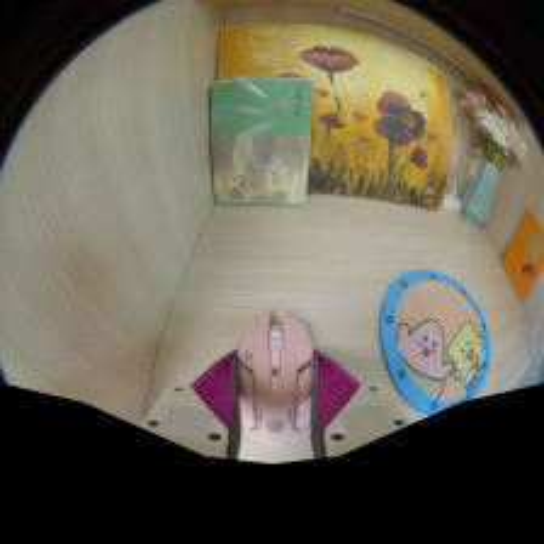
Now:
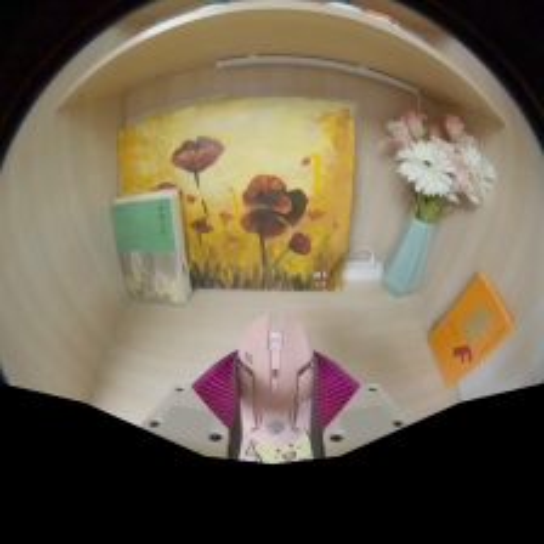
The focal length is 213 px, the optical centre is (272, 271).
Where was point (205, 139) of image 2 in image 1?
[338, 50]
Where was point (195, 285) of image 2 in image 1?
[311, 187]
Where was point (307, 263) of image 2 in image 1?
[422, 177]
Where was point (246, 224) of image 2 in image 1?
[378, 128]
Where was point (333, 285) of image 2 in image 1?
[438, 204]
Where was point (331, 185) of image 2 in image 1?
[439, 118]
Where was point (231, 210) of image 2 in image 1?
[366, 112]
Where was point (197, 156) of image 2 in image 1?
[331, 60]
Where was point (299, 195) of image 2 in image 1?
[420, 117]
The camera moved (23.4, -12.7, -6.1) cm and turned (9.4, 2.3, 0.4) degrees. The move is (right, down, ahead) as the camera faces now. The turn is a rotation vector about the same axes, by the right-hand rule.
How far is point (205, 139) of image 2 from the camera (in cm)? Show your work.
Same point in image 1: (338, 50)
Lens distortion: too large to triangulate
Estimated depth ≈ 32.1 cm
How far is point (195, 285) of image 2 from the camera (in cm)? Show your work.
Same point in image 1: (311, 187)
Lens distortion: too large to triangulate
Estimated depth ≈ 46.8 cm
